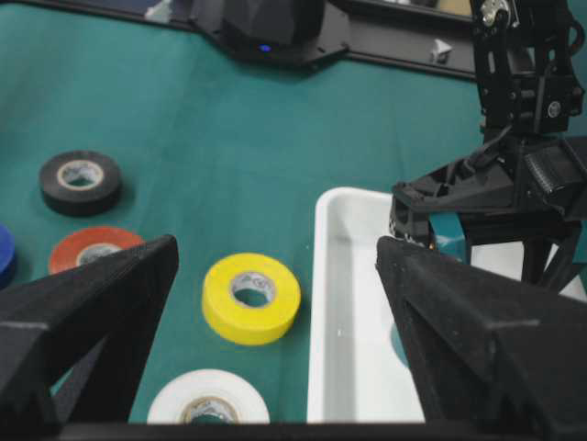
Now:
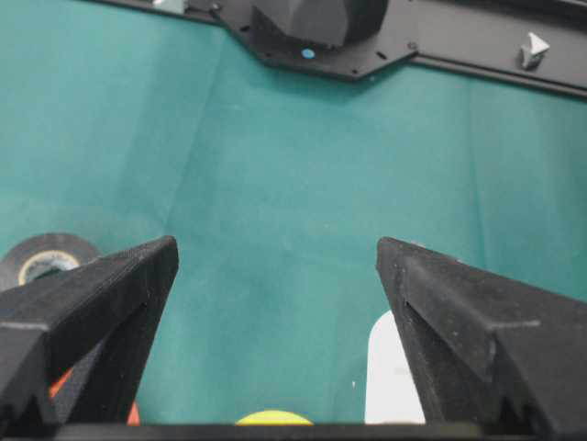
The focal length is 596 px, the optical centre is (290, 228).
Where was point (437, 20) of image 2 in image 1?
[365, 31]
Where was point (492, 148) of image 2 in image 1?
[409, 112]
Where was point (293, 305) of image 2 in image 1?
[261, 203]
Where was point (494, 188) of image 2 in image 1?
[410, 137]
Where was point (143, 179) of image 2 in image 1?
[144, 127]
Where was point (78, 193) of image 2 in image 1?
[96, 135]
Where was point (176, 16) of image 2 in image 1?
[162, 25]
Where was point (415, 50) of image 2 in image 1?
[346, 47]
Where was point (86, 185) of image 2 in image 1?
[102, 130]
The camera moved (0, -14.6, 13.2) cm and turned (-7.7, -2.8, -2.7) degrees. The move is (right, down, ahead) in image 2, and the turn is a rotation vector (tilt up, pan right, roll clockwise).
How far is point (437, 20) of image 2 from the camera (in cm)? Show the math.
Same point in image 1: (365, 31)
Lens distortion: small
Without the rotation = (365, 31) rotated by (7.7, 2.8, 2.7) degrees = (412, -60)
Shift in y = -60 - 20 = -80 px
Pixels from centre = -60 - 228 = -288 px
Depth = (focal length · move down - pixels from centre · move ahead) / shift = (596 · (-14.6) - (-288) · 13.2) / (-80) = (-8701.6 - (-3801.6)) / (-80) = -4900 / (-80) = 61.2 cm
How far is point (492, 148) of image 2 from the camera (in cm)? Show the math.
Same point in image 1: (409, 112)
Lens distortion: small
Without the rotation = (409, 112) rotated by (7.7, 2.8, 2.7) degrees = (452, 31)
Shift in y = 31 - 148 = -117 px
Pixels from centre = 31 - 228 = -197 px
Depth = (focal length · move down - pixels from centre · move ahead) / shift = (596 · (-14.6) - (-197) · 13.2) / (-117) = (-8701.6 - (-2600.4)) / (-117) = -6101.2 / (-117) = 52.1 cm
